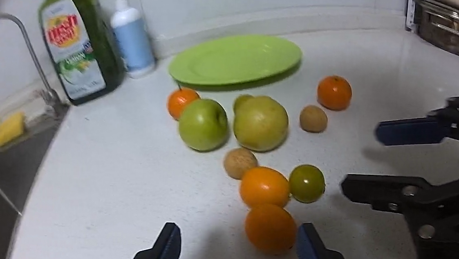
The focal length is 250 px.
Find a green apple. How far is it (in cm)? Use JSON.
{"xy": [202, 124], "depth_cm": 22.3}
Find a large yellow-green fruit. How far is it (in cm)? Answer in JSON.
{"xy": [260, 123], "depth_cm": 21.4}
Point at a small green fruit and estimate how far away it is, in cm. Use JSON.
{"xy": [307, 183], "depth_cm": 17.9}
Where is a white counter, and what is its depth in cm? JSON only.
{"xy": [98, 180], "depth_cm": 24.0}
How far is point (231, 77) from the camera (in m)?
0.36
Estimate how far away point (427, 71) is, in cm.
35.3
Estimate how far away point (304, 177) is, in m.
0.18
